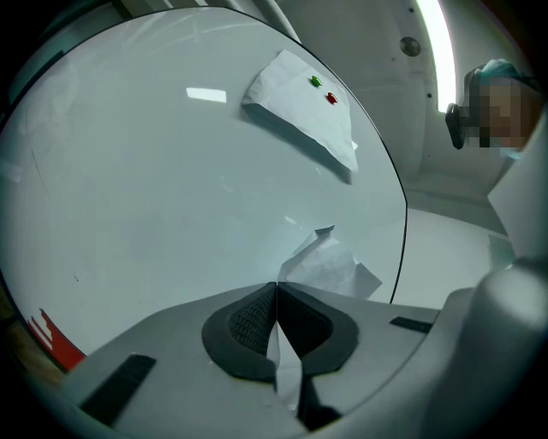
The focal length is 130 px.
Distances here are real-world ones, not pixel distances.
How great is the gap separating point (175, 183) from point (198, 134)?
5.0cm

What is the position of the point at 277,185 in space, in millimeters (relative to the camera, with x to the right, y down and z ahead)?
(3, -34, 129)

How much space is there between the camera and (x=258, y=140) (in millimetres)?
122

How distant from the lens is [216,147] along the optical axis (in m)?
0.102

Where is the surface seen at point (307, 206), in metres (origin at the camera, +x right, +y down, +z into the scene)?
(0.037, -0.015, 0.145)

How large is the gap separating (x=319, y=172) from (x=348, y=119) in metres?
0.213

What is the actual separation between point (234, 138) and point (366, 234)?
0.254 meters

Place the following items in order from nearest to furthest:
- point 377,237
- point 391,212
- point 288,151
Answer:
point 288,151 → point 377,237 → point 391,212

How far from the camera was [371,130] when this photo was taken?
318 mm

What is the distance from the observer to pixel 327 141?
164mm

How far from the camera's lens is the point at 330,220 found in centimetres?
16.3

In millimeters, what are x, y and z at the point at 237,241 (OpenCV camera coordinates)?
(-32, 19, 105)

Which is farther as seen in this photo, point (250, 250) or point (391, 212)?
point (391, 212)

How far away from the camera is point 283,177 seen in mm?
133

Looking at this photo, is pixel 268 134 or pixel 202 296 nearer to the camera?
pixel 202 296

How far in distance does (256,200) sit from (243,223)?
24 millimetres

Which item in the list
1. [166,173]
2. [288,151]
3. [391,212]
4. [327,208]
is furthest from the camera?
[391,212]

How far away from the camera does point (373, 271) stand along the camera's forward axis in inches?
8.81

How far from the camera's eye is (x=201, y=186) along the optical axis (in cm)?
9.5

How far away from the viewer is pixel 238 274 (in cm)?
10.3

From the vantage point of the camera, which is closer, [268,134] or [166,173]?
[166,173]

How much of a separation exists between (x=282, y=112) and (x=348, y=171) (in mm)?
146

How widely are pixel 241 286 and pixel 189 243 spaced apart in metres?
0.056
